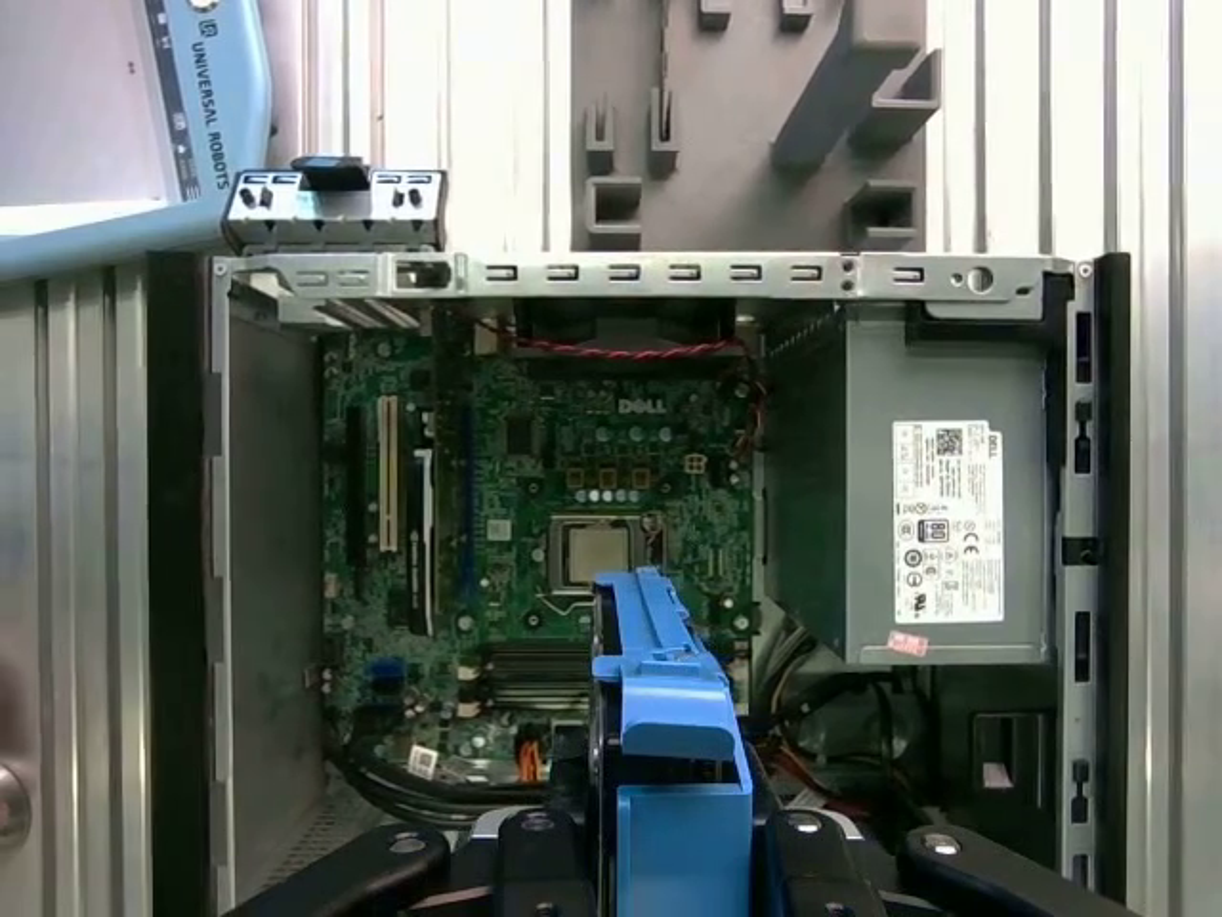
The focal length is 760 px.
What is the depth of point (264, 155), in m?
0.41
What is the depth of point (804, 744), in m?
0.43
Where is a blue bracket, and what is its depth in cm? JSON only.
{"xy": [663, 734], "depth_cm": 11.2}
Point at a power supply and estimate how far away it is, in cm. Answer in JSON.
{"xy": [938, 495], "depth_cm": 28.9}
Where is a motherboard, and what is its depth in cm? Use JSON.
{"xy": [554, 514], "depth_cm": 42.5}
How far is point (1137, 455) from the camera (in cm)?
44.8
